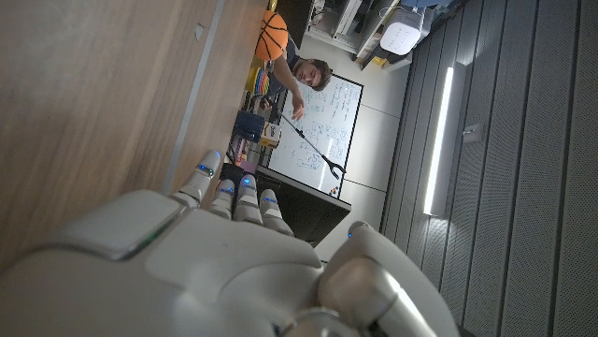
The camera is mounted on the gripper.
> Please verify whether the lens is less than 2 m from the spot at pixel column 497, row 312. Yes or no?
yes
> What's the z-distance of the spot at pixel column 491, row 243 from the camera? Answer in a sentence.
It's about 1.31 m away.
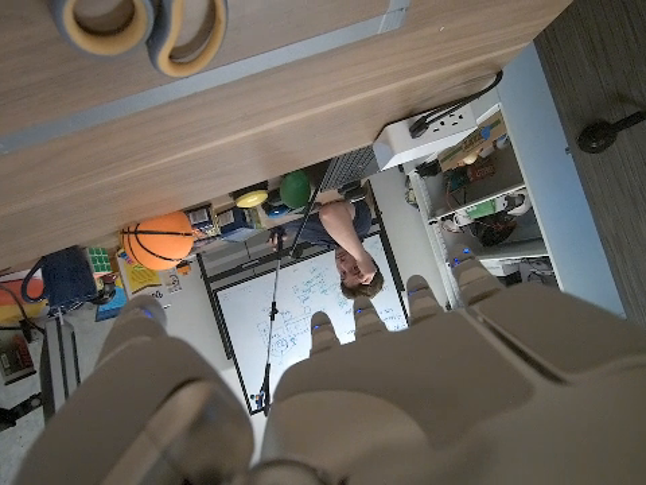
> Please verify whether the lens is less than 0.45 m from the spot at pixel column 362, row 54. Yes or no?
yes
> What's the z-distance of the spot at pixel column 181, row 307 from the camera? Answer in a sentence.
It's about 2.14 m away.
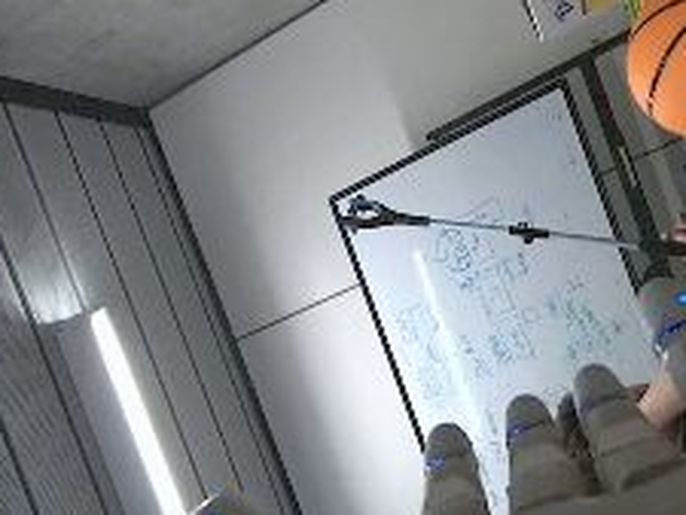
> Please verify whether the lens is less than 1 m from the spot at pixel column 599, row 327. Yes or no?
no
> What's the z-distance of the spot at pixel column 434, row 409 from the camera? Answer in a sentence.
It's about 2.14 m away.
